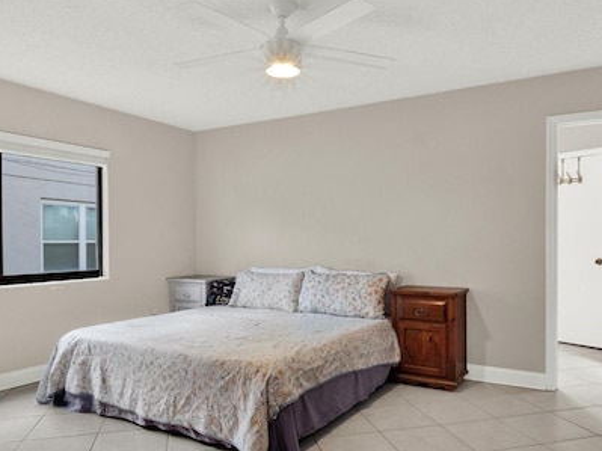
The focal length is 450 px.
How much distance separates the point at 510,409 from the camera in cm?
310

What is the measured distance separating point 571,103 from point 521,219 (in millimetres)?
971

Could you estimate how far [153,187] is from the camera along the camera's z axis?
498 centimetres

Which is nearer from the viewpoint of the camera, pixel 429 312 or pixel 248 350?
pixel 248 350

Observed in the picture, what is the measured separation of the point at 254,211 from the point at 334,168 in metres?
1.10

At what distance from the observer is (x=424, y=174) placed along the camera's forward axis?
160 inches

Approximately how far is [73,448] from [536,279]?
3.48 m

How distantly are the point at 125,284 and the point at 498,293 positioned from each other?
3.60m

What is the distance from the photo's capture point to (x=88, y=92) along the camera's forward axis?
13.3 feet

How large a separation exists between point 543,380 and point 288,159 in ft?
10.4

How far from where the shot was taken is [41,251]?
180 inches

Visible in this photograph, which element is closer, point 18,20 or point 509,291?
point 18,20

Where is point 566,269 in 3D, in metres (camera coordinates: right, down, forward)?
(3.07, 0.51, 5.04)

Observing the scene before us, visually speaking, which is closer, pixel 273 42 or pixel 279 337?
pixel 273 42

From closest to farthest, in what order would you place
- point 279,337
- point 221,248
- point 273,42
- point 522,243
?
1. point 273,42
2. point 279,337
3. point 522,243
4. point 221,248

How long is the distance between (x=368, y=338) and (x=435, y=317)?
2.04 ft

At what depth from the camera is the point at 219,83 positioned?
380cm

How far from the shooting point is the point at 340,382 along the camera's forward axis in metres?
2.98

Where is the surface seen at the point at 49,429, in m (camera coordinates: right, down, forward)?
(-1.63, 1.32, 2.87)

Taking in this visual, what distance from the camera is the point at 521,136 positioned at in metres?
3.66

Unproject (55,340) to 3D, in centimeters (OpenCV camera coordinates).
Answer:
(-219, 104, 401)

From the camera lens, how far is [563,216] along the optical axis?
510 centimetres

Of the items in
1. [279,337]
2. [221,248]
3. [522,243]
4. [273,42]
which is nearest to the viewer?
[273,42]
